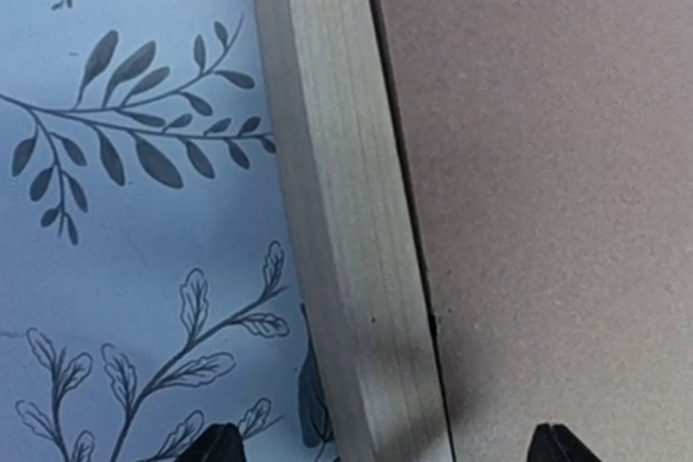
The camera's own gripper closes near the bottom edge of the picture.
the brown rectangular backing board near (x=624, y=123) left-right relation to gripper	Right
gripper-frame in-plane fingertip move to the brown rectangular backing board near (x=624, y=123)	Right by 0.075 m, up by 0.042 m
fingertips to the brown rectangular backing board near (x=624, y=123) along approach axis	0.083 m
